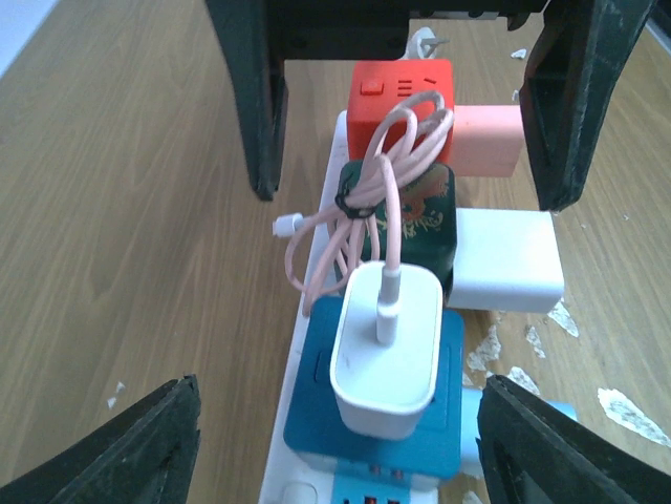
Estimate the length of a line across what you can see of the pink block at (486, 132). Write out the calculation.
Physical size ≈ 4.1 cm
Opposite edges: (486, 106), (486, 175)
Apparent size = 175 − 106 = 69 px
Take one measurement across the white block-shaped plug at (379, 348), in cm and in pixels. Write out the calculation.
Physical size ≈ 2.7 cm
Opposite edges: (334, 342), (437, 357)
Apparent size = √((437 − 334)² + (357 − 342)²) = 104 px
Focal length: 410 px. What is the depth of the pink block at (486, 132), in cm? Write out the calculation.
Depth = focal length × physical size / apparent size = 410 × 4.1 / 69 = 24.4 cm
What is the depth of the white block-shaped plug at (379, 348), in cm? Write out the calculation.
Depth = focal length × physical size / apparent size = 410 × 2.7 / 104 = 10.6 cm
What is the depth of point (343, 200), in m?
0.14
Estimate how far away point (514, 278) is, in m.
0.19
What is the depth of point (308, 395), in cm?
14.5
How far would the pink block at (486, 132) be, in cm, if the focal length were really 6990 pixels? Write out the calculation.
Depth = focal length × physical size / apparent size = 6990 × 4.1 / 69 = 415.3 cm
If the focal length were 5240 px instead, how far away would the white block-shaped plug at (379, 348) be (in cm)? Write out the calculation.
Depth = focal length × physical size / apparent size = 5240 × 2.7 / 104 = 136.0 cm
